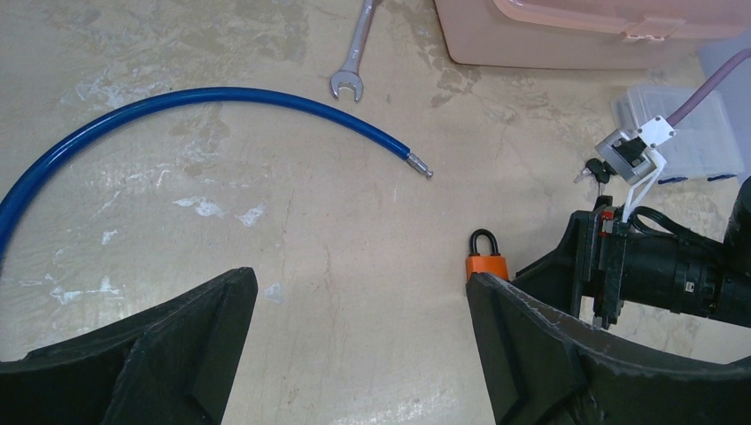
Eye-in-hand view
gripper right or left of the padlock at (481, 263)? -> Left.
Starting at the steel wrench at (345, 77) in the picture, would you move down or up to reach the padlock at (481, 263)? -> Down.
Which way along the image's horizontal axis does the padlock at (481, 263) need to go to meet the steel wrench at (345, 77)? Reply with left or right. -> Left.
